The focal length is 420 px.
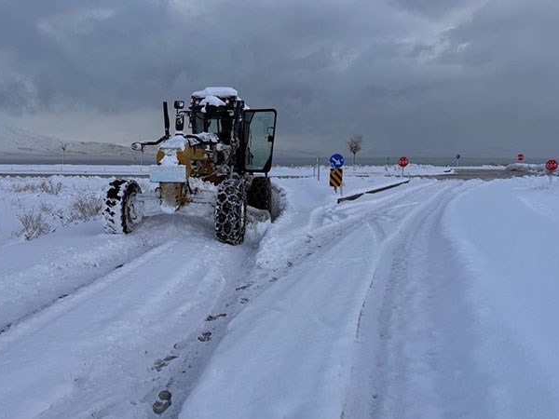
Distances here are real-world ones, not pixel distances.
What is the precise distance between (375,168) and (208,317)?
44.9 meters

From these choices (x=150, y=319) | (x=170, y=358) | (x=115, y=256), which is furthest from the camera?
(x=115, y=256)

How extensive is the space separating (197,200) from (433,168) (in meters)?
46.9

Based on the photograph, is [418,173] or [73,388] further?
[418,173]

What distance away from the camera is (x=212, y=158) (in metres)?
9.00

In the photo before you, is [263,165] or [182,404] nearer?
[182,404]

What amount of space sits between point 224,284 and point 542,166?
53.0 m

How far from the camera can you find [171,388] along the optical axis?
120 inches

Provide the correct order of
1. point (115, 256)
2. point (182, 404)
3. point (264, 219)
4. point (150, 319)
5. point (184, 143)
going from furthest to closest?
1. point (264, 219)
2. point (184, 143)
3. point (115, 256)
4. point (150, 319)
5. point (182, 404)

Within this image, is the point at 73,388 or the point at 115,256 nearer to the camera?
the point at 73,388

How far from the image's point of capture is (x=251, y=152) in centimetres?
1069

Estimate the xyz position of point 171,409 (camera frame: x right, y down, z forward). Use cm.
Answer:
(-74, 137, 280)

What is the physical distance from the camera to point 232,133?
9.92 metres

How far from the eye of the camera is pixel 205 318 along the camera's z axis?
14.0ft

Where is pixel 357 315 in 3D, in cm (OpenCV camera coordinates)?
(75, 102, 409)

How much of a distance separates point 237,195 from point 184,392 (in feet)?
15.1

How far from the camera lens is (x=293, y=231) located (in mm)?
8456

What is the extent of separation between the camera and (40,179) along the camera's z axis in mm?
24701

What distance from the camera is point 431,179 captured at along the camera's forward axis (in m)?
27.8

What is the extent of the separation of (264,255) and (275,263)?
1.09ft

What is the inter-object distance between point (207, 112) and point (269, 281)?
5.82m

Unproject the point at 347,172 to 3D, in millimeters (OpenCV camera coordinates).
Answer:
(6017, -3299, 37736)

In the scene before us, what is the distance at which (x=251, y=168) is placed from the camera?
10779 millimetres
